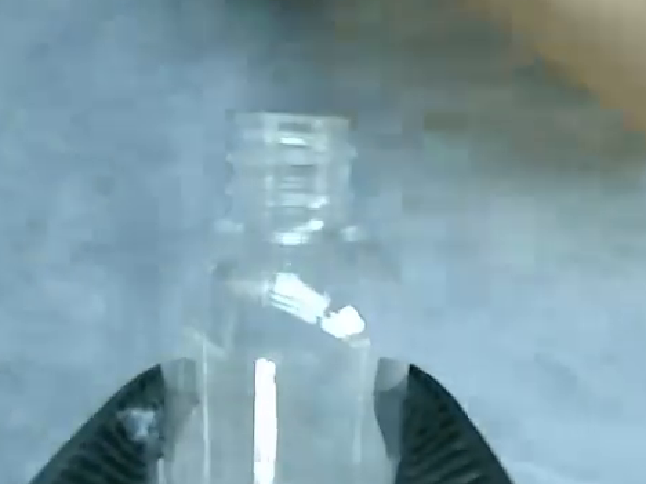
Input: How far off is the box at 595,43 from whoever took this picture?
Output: 135 mm
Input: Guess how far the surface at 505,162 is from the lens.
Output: 142 mm
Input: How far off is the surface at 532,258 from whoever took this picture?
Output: 147 mm
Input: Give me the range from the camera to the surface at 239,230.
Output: 136 mm
